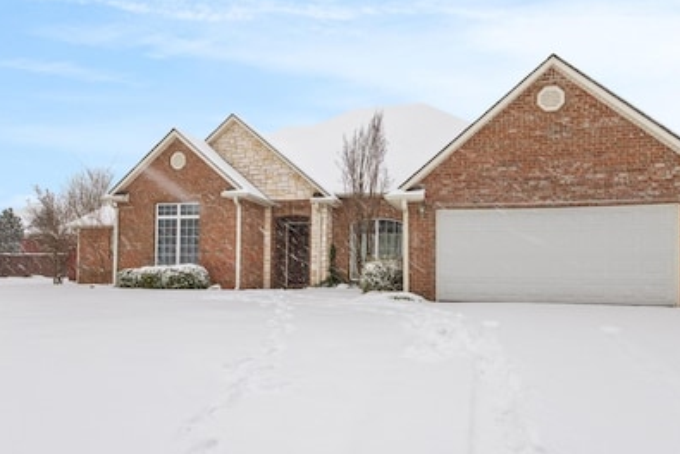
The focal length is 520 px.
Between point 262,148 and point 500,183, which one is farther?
point 262,148

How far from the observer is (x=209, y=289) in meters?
17.4

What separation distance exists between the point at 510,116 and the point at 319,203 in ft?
26.8

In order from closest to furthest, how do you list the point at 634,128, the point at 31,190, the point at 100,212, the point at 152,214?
the point at 634,128 < the point at 152,214 < the point at 100,212 < the point at 31,190

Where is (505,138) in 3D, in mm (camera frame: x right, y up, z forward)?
(4227, 2224, 13385)

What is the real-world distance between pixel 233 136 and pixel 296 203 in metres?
4.05

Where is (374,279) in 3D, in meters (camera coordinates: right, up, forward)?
(1.05, -1.62, 15.51)

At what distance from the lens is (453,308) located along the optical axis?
11384mm

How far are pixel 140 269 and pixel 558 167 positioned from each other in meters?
13.6

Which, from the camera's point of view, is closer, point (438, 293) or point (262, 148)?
point (438, 293)

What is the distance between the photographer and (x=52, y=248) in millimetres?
25564

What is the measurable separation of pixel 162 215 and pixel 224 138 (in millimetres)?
4356

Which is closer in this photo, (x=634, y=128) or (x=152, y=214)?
(x=634, y=128)

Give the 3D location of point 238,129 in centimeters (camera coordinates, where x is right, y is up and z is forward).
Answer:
(-406, 384, 2114)

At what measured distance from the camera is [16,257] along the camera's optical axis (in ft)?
114

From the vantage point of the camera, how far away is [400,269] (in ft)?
51.3

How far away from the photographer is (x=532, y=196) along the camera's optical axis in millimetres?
12992

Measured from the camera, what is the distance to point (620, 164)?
12.5 meters

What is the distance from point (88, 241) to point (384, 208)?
42.4 feet

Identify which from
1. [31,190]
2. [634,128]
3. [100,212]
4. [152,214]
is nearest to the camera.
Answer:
[634,128]

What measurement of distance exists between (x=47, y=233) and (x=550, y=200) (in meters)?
24.4

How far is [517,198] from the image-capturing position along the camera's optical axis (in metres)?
13.1

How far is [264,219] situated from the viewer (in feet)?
65.0
